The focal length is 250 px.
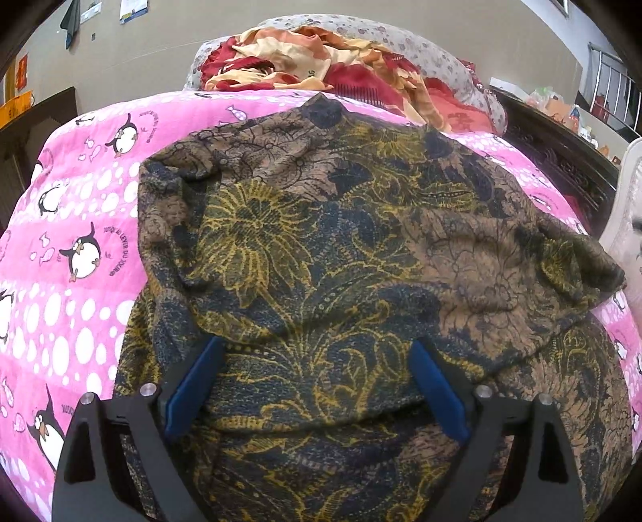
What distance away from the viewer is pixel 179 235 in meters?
0.13

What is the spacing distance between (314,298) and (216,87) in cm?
37.7

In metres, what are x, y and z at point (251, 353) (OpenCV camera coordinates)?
(-0.030, 0.039, 0.106)

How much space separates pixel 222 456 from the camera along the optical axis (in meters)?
0.07

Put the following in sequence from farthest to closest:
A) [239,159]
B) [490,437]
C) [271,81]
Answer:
[271,81], [239,159], [490,437]

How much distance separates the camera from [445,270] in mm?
147

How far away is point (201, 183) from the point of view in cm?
16.3

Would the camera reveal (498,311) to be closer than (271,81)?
Yes

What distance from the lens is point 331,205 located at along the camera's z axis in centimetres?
16.3

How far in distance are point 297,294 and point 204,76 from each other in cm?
79.4

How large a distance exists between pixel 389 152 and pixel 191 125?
18.3 centimetres

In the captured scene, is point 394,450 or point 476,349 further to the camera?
point 476,349

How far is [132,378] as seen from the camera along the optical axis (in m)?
0.08

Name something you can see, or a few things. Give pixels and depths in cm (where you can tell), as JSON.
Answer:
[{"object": "grey floral-print pillow", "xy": [433, 51]}, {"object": "patterned garment", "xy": [345, 250], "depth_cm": 14.4}, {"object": "pink quilt", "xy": [81, 224]}]

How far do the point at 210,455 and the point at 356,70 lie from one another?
0.80 meters

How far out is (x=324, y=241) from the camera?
0.15 metres

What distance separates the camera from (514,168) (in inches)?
12.99

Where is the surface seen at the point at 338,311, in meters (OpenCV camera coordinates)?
(0.010, 0.021, 0.118)
